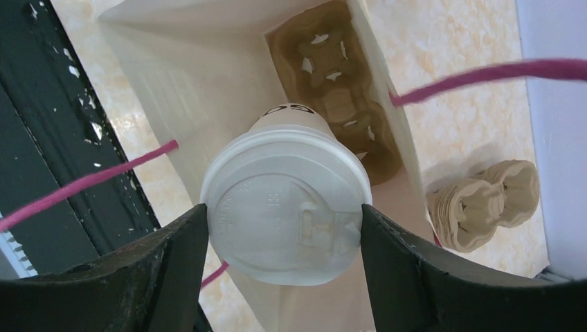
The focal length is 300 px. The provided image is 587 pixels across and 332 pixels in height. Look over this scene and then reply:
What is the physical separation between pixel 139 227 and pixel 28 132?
138mm

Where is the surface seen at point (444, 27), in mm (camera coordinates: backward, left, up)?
(-488, -248, 232)

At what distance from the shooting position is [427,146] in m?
0.50

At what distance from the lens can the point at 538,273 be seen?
0.73 metres

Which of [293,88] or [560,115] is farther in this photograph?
[560,115]

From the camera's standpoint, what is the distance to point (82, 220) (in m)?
0.31

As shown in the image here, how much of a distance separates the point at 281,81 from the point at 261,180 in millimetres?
280

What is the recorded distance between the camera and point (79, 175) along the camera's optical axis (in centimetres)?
30.5

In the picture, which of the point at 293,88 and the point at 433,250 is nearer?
the point at 433,250

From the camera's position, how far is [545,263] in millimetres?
690

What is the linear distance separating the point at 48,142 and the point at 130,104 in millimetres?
85

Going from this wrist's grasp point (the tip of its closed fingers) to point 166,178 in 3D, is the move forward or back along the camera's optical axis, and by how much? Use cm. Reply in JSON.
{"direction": "forward", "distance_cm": 19.3}

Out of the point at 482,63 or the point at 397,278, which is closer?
the point at 397,278

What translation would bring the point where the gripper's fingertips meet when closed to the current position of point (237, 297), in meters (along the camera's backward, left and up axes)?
(-0.244, 0.071, -0.150)

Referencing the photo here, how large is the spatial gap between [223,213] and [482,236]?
47.9 centimetres

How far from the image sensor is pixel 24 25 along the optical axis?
276mm

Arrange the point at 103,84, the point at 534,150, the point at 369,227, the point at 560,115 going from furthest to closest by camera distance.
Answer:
the point at 534,150 → the point at 560,115 → the point at 103,84 → the point at 369,227

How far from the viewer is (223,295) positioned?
0.38 meters

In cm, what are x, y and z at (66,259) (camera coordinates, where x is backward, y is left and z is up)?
(-30.5, 23.4, -9.4)

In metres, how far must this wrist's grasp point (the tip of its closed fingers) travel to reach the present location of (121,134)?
0.26

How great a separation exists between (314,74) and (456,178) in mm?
343

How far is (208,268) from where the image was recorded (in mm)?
373

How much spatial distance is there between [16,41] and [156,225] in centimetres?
21.9

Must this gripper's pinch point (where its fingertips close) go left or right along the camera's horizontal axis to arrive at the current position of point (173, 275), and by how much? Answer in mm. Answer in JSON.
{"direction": "left", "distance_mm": 34}

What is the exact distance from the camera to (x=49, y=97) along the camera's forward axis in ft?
0.95

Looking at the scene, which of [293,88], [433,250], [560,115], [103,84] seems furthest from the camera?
[560,115]

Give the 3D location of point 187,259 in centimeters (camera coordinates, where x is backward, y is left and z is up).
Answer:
(-10.8, 3.9, -3.3)
